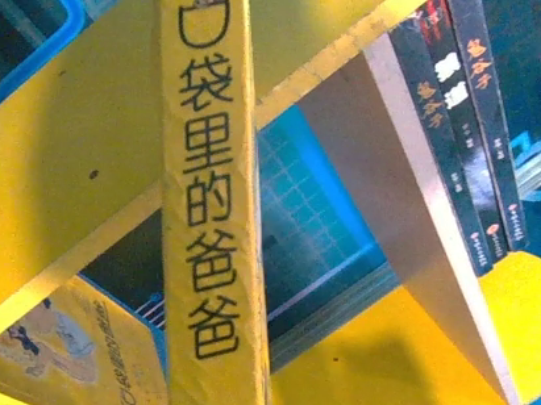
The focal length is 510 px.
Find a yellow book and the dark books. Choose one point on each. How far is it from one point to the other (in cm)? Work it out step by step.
Yellow book: pixel (208, 199), depth ≈ 6.3 cm
Dark books: pixel (460, 108), depth ≈ 24.4 cm
Offset in the image plane ≈ 13.4 cm
Depth offset = 24.4 − 6.3 = 18.1 cm
Distance = √(offset in the image plane² + depth offset²) = √(13.4² + 18.1²) = 22.5 cm
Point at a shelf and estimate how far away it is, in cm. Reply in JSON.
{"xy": [30, 199], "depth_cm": 26.0}
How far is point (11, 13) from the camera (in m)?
0.537
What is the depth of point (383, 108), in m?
0.230
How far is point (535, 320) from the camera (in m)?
0.556
